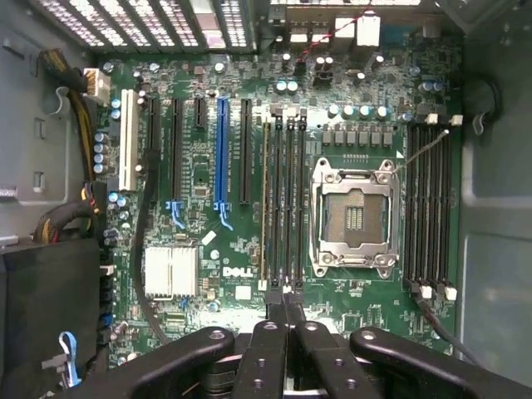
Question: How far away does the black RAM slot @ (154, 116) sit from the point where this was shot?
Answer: ~28.3 cm

